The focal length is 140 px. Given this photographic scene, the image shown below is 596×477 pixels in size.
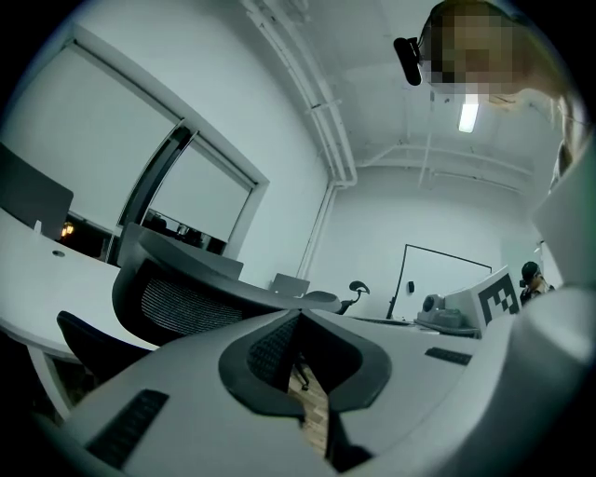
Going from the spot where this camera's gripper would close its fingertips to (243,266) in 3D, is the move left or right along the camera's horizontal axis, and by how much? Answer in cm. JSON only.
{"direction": "left", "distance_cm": 45.5}

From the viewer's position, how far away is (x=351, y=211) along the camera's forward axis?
217.9 cm

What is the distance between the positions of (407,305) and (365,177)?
7.051ft

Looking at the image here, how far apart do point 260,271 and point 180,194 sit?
920 millimetres

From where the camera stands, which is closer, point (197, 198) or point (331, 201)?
point (197, 198)

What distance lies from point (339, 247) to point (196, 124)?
82.85 inches

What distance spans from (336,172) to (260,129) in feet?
4.793

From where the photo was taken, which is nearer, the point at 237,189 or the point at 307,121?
the point at 237,189

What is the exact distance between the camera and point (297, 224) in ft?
5.494

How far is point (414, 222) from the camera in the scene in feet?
5.605

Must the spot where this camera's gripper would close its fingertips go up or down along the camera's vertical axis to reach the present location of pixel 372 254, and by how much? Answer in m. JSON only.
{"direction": "down", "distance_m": 0.155}

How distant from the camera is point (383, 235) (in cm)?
185.4

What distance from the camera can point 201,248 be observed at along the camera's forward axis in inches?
39.19

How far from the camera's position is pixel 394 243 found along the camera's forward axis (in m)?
1.749

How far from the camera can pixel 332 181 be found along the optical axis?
85.22 inches

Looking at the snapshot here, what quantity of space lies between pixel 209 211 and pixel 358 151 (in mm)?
2461

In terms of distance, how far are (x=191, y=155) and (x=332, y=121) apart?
151.9 centimetres

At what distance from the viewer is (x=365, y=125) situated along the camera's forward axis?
171.8 centimetres

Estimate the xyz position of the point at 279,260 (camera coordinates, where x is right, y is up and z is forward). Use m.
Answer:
(-0.188, -0.223, 1.509)

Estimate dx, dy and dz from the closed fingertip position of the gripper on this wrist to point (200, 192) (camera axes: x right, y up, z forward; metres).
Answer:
(-0.725, 0.407, 0.790)

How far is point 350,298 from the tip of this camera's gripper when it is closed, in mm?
1922

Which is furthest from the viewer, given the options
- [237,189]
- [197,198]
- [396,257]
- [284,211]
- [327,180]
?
[327,180]

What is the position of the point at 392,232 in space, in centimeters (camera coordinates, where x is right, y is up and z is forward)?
(137.4, 10.8, 180.8)

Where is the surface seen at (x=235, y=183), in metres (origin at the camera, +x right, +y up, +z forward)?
(-0.541, 0.488, 1.124)

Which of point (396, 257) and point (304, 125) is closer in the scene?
point (304, 125)

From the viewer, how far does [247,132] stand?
2.989 feet

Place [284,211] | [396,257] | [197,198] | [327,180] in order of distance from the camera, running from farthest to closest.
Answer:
[327,180]
[396,257]
[284,211]
[197,198]
